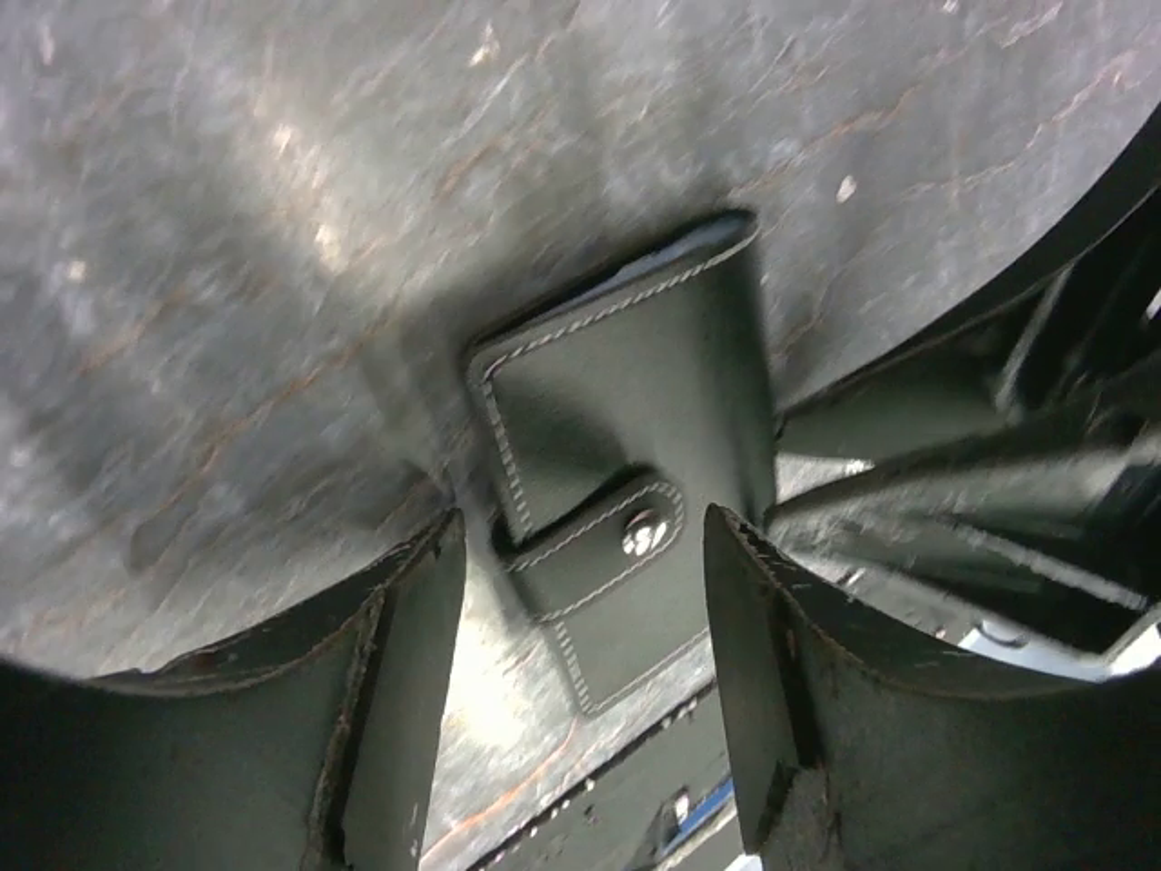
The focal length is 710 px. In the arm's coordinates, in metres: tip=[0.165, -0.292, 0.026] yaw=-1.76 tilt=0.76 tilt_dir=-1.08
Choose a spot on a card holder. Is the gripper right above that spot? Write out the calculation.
Card holder: pixel (623, 394)
Where the gripper would land: (581, 531)
Gap right in the picture ≈ 0.011 m
Gap up in the picture ≈ 0.029 m
Picture right, in the arm's axes = (cos(yaw), sin(yaw)) = (cos(-1.76), sin(-1.76)) = (-0.188, -0.982)
Picture up, in the arm's axes = (-sin(yaw), cos(yaw)) = (0.982, -0.188)
Move = gap right * picture right + gap up * picture up = 0.011 * (-0.188, -0.982) + 0.029 * (0.982, -0.188) = (0.026, -0.016) m
Goal = tip + move = (0.165, -0.292) + (0.026, -0.016) = (0.191, -0.308) m
Distance to move = sqrt(0.026^2 + (-0.016)^2) = 0.031 m
Lined up (within 0.02 m)? 0.031 >= 0.02, so no
